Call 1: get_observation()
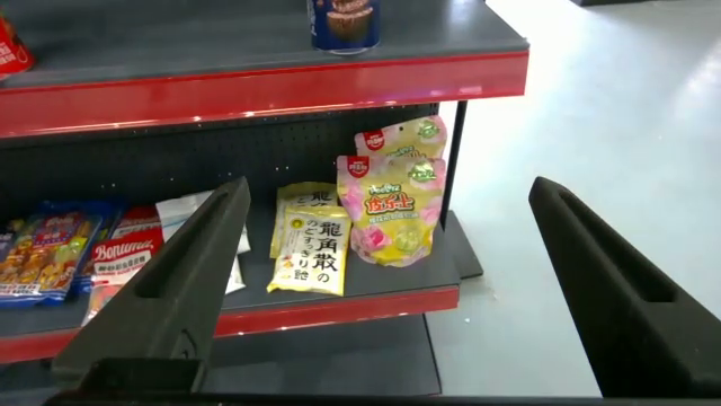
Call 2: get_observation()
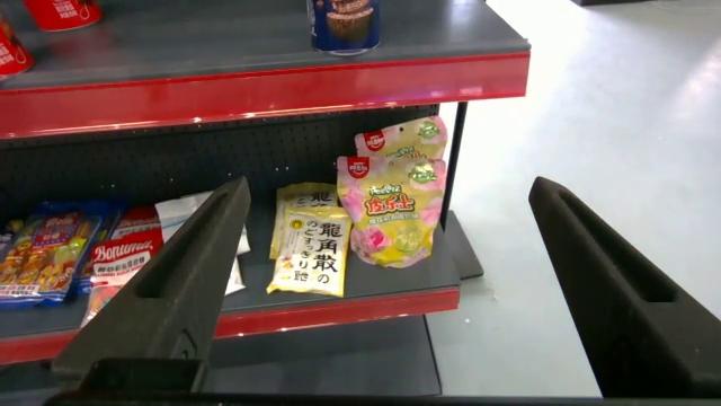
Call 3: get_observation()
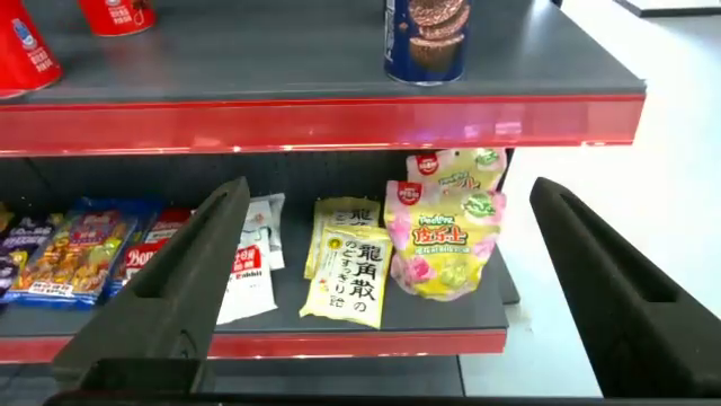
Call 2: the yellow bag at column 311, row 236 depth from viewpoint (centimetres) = 69.9
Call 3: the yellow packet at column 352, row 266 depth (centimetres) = 64.9
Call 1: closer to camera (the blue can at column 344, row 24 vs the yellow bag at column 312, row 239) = blue can
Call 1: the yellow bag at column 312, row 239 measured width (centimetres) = 12.1
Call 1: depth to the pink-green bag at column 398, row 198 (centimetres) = 60.0
